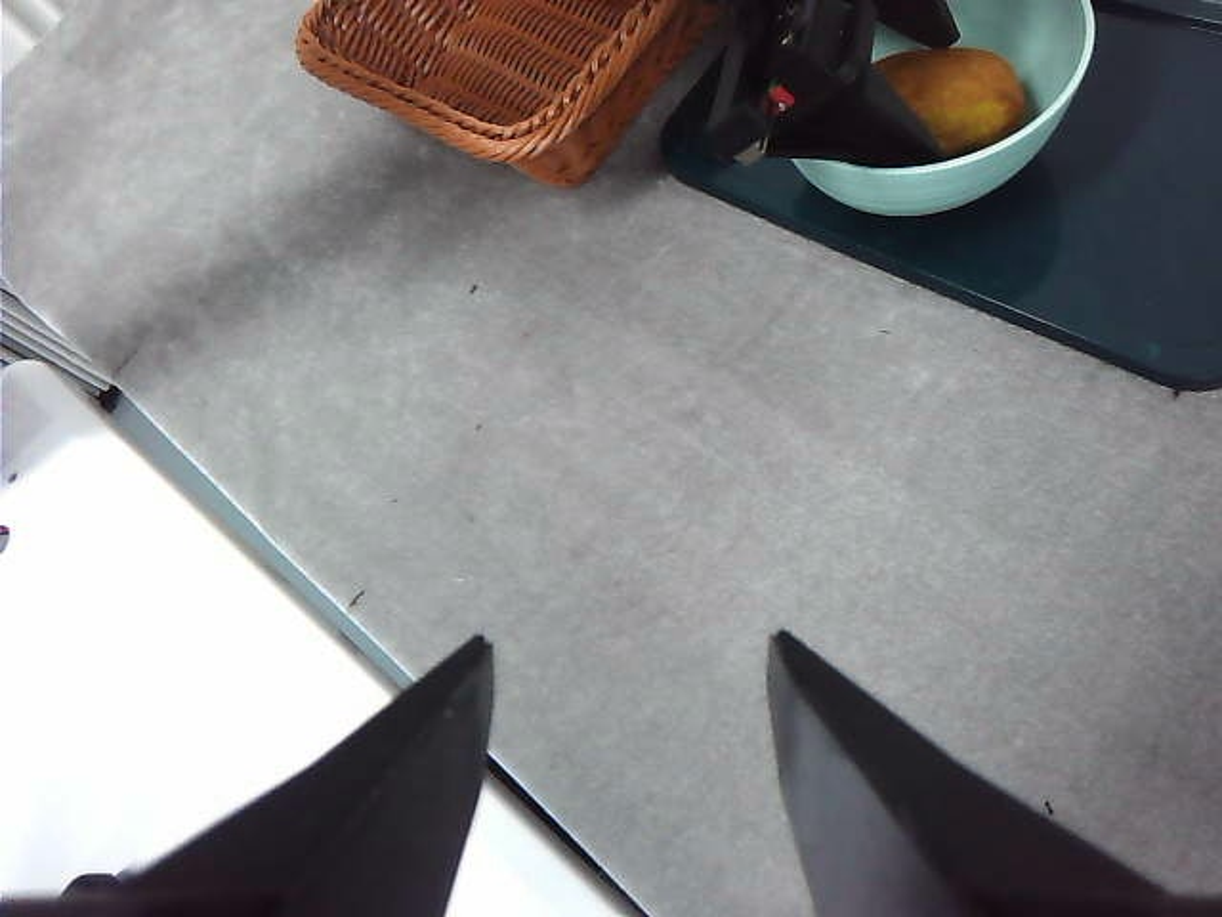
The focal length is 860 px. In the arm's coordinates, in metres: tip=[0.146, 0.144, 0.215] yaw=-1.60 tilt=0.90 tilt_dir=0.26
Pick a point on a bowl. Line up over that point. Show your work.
Bowl: at (1045, 37)
Spot straight below the gripper: (826, 803)
Error right in the picture ~ 0.115 m
Error up in the picture ~ 0.263 m
Picture right, in the arm's axes = (cos(yaw), sin(yaw)) = (cos(-1.60), sin(-1.60)) = (-0.029, -1.000)
Picture up, in the arm's axes = (-sin(yaw), cos(yaw)) = (1.000, -0.029)
Move = error right * picture right + error up * picture up = 0.115 * (-0.029, -1.000) + 0.263 * (1.000, -0.029) = (0.260, -0.123) m
Target = tip + move = (0.146, 0.144) + (0.260, -0.123) = (0.406, 0.021) m
Distance to move = sqrt(0.260**2 + (-0.123)**2) = 0.288 m
Lined up already (within 0.02 m)? 0.288 >= 0.02, so no
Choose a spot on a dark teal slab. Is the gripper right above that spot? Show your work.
Dark teal slab: at (1093, 253)
Spot straight below the gripper: (826, 803)
Error right in the picture ~ 0.120 m
Error up in the picture ~ 0.192 m
Picture right, in the arm's axes = (cos(yaw), sin(yaw)) = (cos(-1.60), sin(-1.60)) = (-0.029, -1.000)
Picture up, in the arm's axes = (-sin(yaw), cos(yaw)) = (1.000, -0.029)
Move = error right * picture right + error up * picture up = 0.120 * (-0.029, -1.000) + 0.192 * (1.000, -0.029) = (0.189, -0.126) m
Target = tip + move = (0.146, 0.144) + (0.189, -0.126) = (0.335, 0.018) m
Distance to move = sqrt(0.189**2 + (-0.126)**2) = 0.227 m
Lined up (within 0.02 m)? 0.227 >= 0.02, so no
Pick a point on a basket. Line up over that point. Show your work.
Basket: at (527, 85)
Spot straight below the gripper: (826, 803)
Error right in the picture ~ -0.117 m
Error up in the picture ~ 0.355 m
Picture right, in the arm's axes = (cos(yaw), sin(yaw)) = (cos(-1.60), sin(-1.60)) = (-0.029, -1.000)
Picture up, in the arm's axes = (-sin(yaw), cos(yaw)) = (1.000, -0.029)
Move = error right * picture right + error up * picture up = -0.117 * (-0.029, -1.000) + 0.355 * (1.000, -0.029) = (0.358, 0.107) m
Target = tip + move = (0.146, 0.144) + (0.358, 0.107) = (0.504, 0.251) m
Distance to move = sqrt(0.358**2 + 0.107**2) = 0.374 m
Lined up already (within 0.02 m)? 0.374 >= 0.02, so no
